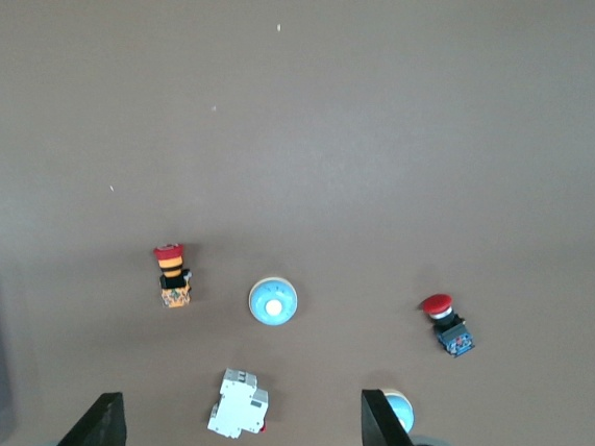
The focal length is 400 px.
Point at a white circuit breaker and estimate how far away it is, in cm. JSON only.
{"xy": [240, 411], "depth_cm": 52.7}
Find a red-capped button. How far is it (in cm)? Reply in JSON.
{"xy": [439, 302], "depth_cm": 52.2}
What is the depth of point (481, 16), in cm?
49.7
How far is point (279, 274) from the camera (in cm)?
53.9
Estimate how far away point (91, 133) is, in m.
0.51
